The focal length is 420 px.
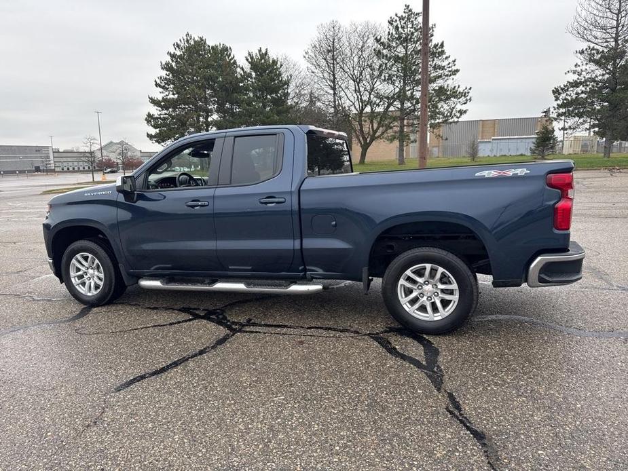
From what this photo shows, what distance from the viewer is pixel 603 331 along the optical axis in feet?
12.6

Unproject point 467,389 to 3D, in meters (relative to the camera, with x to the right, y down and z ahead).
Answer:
(1.07, 1.08, 2.97)

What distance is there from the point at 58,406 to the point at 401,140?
40027 millimetres

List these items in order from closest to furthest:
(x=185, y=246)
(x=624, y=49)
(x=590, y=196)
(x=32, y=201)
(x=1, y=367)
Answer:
(x=1, y=367) < (x=185, y=246) < (x=590, y=196) < (x=32, y=201) < (x=624, y=49)

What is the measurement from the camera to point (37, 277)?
644 centimetres

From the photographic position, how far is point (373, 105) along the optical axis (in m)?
39.6

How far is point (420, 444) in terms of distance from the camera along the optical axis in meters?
2.40

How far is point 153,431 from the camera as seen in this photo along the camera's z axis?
258cm

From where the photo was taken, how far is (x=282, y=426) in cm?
261

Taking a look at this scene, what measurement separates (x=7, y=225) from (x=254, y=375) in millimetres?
12803

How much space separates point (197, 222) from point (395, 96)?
120 feet

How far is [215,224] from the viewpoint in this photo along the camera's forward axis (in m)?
4.33

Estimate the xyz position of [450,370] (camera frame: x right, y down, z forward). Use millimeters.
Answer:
(1037, 1030, 3225)

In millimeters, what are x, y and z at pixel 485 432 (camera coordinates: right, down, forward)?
(1005, 1159, 2492)

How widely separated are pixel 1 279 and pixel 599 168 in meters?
30.0

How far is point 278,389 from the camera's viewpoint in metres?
3.02

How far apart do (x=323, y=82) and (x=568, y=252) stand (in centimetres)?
4037

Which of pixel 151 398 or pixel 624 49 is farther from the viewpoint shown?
pixel 624 49

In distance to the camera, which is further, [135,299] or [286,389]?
[135,299]

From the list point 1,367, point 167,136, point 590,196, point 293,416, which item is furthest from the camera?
point 167,136

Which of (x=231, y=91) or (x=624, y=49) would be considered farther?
(x=231, y=91)

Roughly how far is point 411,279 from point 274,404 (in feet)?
5.66

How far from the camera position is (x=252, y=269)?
4.33 m
